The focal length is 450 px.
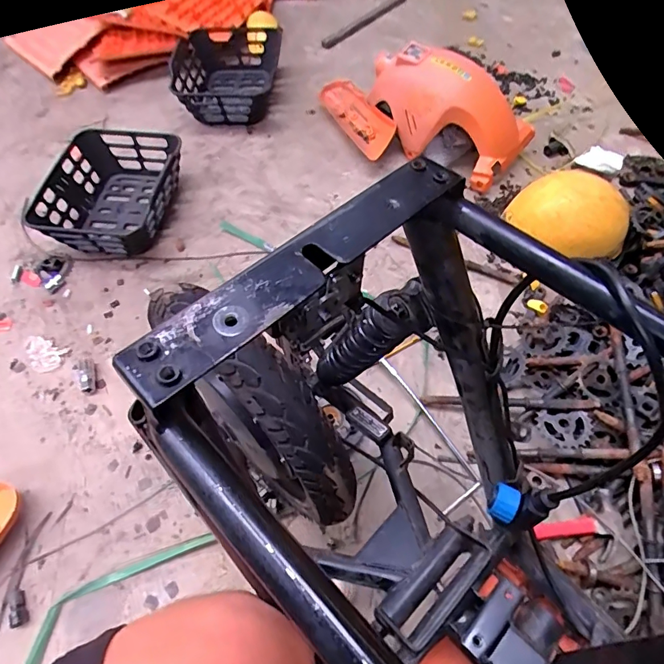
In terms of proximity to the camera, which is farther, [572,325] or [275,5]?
[275,5]

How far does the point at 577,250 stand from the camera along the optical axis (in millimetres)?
915

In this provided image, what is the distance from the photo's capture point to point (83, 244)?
912 mm

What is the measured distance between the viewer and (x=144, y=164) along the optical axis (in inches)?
39.77

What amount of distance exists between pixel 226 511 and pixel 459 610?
0.343 m

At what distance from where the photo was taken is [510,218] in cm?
97.8

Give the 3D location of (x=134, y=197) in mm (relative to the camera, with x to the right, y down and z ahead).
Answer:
(-453, -309, 1033)

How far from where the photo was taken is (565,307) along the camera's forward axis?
866mm

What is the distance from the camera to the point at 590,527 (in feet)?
2.284

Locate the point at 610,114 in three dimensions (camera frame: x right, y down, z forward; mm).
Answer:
(782, -611, 1265)

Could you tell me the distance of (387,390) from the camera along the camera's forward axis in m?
0.841

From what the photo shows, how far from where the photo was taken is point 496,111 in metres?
1.064

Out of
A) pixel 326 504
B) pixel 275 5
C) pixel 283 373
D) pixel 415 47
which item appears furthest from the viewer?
pixel 275 5

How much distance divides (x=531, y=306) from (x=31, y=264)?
104.7 centimetres

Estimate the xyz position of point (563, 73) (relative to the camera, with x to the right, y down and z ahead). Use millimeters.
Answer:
(727, -812, 1414)

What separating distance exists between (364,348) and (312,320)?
7.76 inches

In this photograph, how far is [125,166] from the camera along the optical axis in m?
0.994

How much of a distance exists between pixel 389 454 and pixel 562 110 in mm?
1243

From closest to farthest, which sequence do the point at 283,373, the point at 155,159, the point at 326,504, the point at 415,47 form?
1. the point at 283,373
2. the point at 326,504
3. the point at 155,159
4. the point at 415,47

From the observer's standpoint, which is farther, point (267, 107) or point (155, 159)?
point (267, 107)

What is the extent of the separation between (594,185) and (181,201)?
2.961 ft

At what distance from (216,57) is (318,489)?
1.340 meters

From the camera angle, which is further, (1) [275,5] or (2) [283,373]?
(1) [275,5]
